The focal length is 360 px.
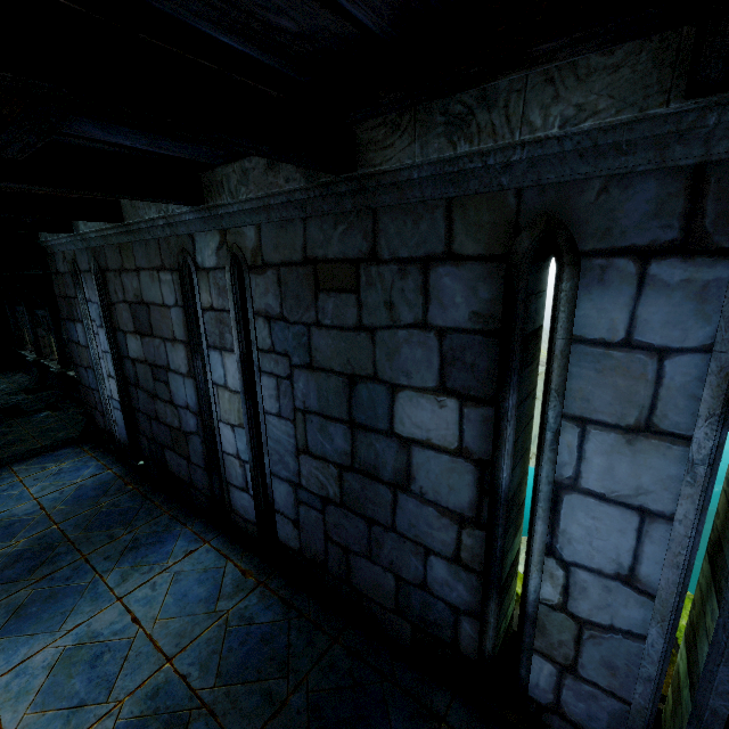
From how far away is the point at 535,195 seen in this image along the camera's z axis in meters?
1.98

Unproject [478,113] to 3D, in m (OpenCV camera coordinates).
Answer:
(0.60, -1.32, 1.92)

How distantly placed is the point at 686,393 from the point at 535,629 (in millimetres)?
1943

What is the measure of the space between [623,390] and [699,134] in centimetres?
118

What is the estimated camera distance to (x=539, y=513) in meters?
2.36

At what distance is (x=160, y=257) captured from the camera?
4562 mm

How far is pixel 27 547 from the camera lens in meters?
4.86

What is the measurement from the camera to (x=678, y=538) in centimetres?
194

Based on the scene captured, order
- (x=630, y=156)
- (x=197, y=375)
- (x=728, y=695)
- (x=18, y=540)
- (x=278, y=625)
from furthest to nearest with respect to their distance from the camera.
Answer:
(x=18, y=540)
(x=197, y=375)
(x=278, y=625)
(x=728, y=695)
(x=630, y=156)

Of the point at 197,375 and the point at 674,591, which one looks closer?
the point at 674,591

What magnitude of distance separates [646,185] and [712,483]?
59.5 inches

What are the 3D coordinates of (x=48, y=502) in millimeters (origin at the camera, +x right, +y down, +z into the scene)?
(-5020, 2198, 5789)

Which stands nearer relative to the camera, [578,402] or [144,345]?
[578,402]

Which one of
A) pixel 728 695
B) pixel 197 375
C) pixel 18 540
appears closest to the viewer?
pixel 728 695

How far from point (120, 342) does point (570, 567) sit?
6627 millimetres

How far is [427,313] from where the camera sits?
252 cm

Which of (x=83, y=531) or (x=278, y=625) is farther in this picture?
(x=83, y=531)

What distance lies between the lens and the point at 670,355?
180cm

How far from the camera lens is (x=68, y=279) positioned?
22.1ft

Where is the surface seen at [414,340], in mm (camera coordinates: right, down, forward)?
(360, -178, 2648)

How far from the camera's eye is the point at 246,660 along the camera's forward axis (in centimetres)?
338

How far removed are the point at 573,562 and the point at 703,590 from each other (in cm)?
81

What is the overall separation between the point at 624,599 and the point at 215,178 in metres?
4.41
